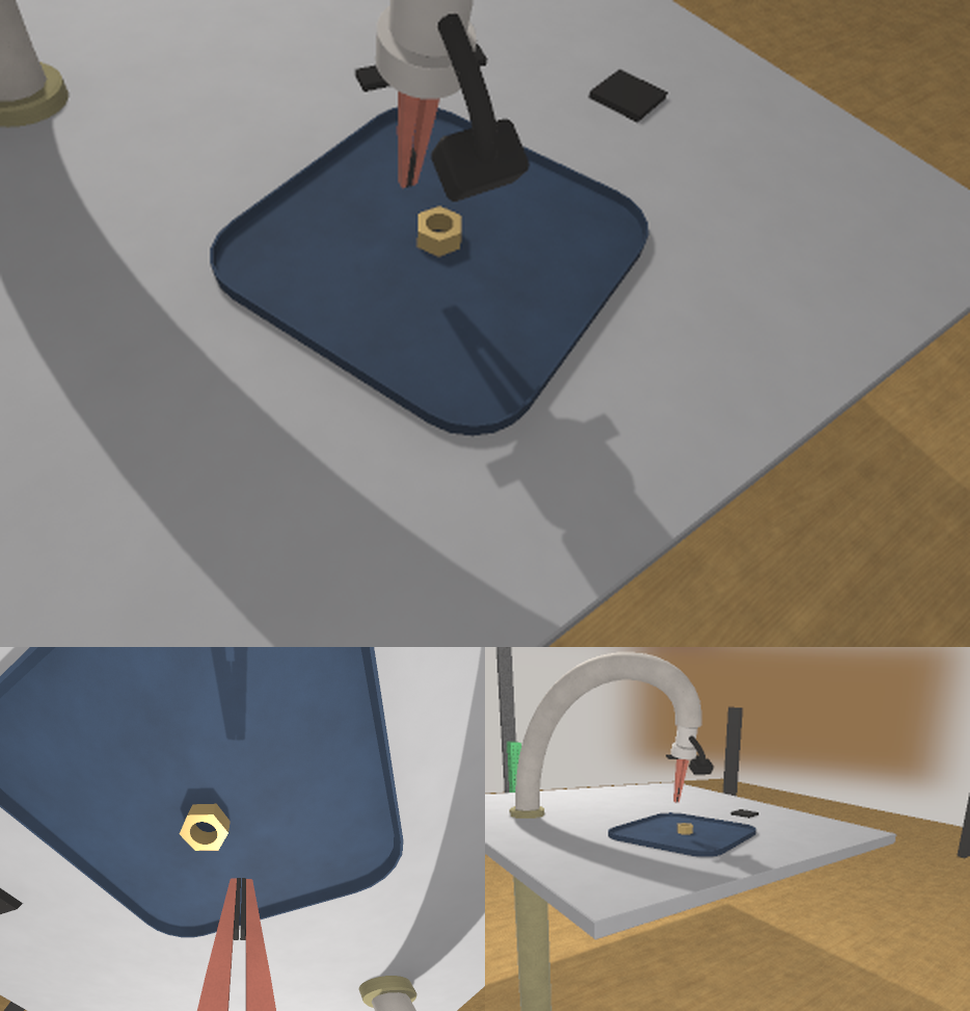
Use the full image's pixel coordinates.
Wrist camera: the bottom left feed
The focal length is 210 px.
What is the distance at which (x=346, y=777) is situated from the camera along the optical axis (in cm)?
17.9

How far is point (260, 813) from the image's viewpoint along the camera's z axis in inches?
7.92

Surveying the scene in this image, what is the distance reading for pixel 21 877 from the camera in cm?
26.6

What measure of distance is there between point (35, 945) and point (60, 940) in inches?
2.10

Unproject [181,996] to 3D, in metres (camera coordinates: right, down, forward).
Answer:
(-0.126, 0.351, 0.455)

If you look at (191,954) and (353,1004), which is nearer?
(191,954)

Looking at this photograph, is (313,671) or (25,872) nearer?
(313,671)

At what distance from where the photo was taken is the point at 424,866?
0.234 meters

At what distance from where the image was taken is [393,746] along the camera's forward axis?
16.7 cm

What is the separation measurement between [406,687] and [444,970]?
457mm

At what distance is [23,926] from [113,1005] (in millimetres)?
306

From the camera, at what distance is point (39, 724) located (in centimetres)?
16.4

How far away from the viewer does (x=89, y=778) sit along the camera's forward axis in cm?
18.8

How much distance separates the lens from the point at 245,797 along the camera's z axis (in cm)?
19.2

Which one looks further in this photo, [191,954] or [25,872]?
[191,954]

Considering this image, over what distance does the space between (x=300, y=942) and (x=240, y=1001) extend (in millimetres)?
249

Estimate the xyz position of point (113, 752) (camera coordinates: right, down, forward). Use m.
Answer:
(-0.106, -0.063, 0.174)
